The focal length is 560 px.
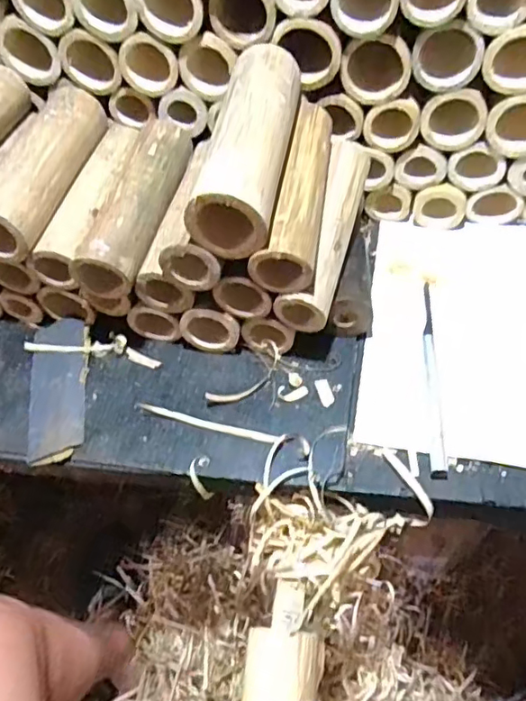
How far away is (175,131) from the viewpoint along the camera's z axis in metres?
0.52

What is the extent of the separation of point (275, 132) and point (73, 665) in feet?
1.81

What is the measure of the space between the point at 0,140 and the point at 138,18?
0.17 m

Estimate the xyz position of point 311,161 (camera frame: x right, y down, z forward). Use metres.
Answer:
(0.039, -0.153, 0.455)

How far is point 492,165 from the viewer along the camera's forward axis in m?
0.54

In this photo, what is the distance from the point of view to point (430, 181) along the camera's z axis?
55.6cm

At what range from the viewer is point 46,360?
1.705 ft

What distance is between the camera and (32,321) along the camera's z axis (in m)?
0.54

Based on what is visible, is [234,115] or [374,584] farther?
[374,584]

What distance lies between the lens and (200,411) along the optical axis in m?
0.47

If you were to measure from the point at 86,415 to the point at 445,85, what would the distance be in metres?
0.41

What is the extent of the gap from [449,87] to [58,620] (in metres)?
0.63

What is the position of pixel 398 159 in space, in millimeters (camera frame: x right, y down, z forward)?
(132, -186, 547)

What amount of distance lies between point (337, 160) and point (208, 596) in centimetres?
57.7

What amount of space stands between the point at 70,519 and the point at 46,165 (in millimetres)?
756

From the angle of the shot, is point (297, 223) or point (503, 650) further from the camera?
point (503, 650)

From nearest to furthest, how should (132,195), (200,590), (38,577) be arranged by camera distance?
1. (132,195)
2. (200,590)
3. (38,577)

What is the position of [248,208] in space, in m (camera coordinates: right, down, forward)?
(-0.010, -0.094, 0.373)

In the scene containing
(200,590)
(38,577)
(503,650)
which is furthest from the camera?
(38,577)

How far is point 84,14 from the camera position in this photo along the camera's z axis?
1.556ft

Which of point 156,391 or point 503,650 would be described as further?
point 503,650

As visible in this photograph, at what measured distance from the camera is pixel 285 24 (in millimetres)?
453

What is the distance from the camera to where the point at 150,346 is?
0.52 m
